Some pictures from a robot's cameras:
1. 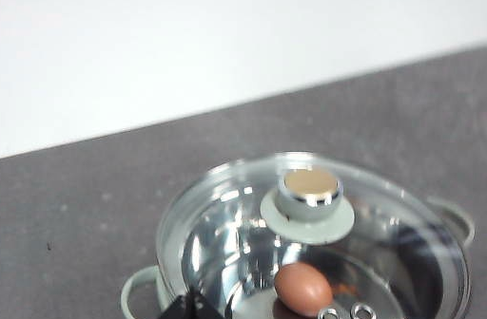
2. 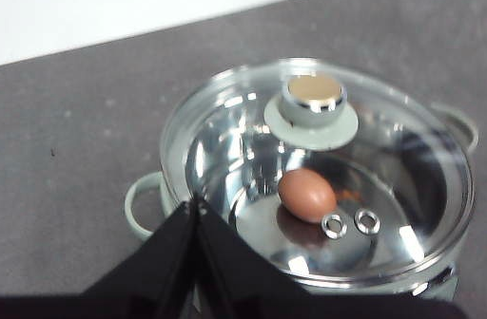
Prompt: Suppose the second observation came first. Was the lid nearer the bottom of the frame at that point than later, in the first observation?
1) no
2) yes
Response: 1) no

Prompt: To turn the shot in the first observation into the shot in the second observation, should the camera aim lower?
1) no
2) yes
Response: 2) yes

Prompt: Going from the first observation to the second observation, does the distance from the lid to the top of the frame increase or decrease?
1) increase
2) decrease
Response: 2) decrease

